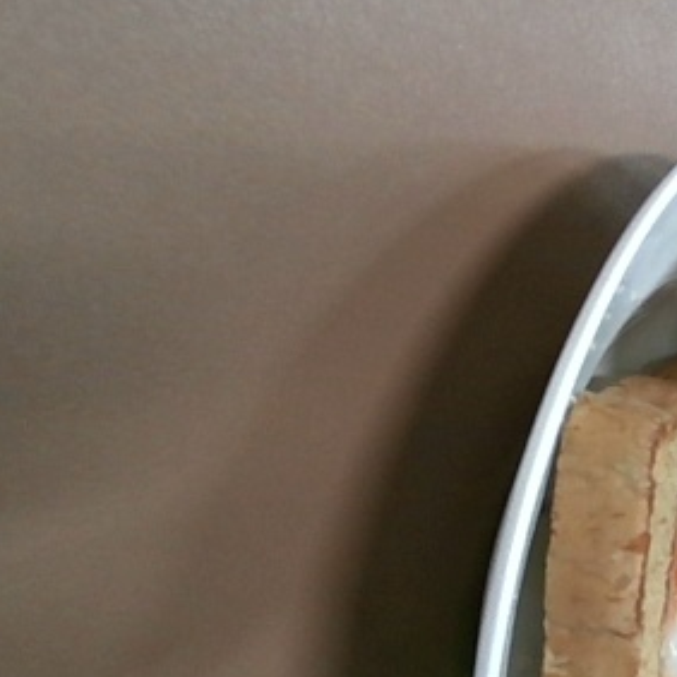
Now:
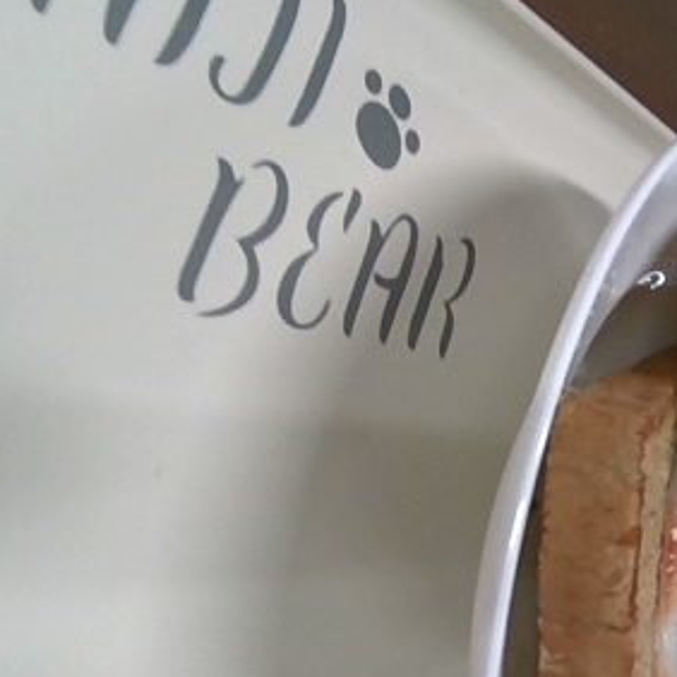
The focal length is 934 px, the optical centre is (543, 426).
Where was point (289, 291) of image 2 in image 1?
out of view
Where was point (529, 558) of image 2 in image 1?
moved
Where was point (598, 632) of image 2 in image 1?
moved
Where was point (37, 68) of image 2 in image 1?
out of view
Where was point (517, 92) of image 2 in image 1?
out of view
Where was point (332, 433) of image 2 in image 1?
out of view
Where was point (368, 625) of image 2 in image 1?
out of view
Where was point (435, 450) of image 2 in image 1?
out of view
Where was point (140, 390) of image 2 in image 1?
out of view
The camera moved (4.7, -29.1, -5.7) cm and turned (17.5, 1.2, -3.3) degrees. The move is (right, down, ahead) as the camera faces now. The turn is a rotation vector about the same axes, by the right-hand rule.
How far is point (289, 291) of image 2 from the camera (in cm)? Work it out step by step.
In image 1: out of view, so can't triangulate
Depth ≈ 18.0 cm
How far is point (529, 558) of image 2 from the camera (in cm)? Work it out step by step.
In image 1: it moved, so can't triangulate
Depth ≈ 15.7 cm
